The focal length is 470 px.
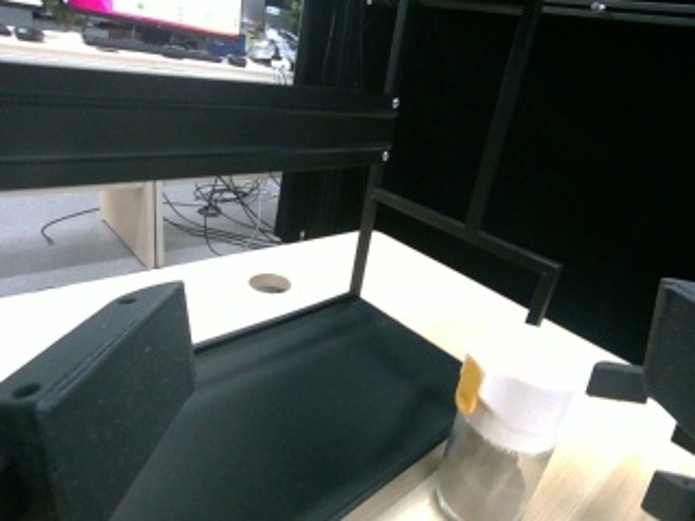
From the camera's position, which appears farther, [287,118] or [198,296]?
[198,296]

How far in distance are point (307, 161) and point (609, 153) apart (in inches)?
35.70

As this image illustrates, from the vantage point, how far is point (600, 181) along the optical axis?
1.035m

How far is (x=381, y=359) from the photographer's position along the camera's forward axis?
1.417ft

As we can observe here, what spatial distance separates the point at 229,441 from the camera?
0.326 metres

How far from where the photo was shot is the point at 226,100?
309mm

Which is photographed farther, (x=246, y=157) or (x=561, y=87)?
(x=561, y=87)

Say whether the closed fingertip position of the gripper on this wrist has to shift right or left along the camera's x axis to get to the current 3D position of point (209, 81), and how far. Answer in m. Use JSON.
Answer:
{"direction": "left", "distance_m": 0.102}

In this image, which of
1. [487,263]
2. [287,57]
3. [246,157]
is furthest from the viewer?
[287,57]

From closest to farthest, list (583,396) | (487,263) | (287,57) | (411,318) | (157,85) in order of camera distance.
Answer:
(157,85) < (583,396) < (411,318) < (487,263) < (287,57)

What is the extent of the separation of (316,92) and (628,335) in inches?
39.13

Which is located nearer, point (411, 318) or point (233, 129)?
point (233, 129)

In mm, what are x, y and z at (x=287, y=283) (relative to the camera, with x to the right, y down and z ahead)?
(-69, 27, 556)

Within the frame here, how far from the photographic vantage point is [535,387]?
8.81 inches

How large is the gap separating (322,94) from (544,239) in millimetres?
942

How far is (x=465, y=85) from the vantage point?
1252 mm

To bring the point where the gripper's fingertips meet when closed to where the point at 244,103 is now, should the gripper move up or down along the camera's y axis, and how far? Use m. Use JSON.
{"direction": "up", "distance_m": 0.112}

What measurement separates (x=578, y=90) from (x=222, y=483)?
110.0cm

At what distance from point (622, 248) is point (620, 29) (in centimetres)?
47.3

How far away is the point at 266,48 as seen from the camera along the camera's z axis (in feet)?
6.573

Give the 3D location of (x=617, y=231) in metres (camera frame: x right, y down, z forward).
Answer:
(0.608, -0.066, 1.017)

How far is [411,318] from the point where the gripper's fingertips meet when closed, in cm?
41.9

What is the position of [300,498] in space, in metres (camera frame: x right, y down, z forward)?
(-0.028, 0.147, 0.292)

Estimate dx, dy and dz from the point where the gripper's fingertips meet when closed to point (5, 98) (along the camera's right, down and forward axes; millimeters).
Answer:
(-180, -85, 123)

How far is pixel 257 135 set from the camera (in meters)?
0.332

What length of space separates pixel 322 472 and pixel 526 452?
135mm

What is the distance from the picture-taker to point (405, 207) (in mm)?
436
